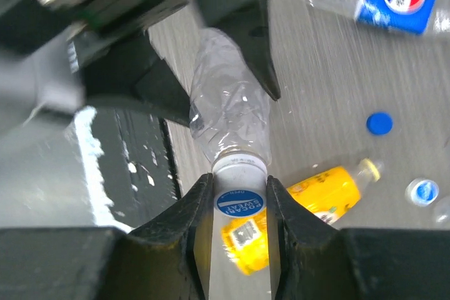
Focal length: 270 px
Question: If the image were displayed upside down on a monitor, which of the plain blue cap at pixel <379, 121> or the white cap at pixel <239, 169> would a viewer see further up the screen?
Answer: the white cap

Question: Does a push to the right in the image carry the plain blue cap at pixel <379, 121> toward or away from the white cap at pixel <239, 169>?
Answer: away from

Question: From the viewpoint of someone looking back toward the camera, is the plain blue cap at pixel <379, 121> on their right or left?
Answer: left

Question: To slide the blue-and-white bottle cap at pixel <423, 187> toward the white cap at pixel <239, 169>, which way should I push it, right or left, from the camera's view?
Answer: left

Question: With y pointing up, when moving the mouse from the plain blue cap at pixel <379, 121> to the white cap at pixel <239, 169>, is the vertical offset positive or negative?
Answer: negative

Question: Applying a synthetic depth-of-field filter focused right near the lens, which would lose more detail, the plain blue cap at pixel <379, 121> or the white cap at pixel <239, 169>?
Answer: the plain blue cap

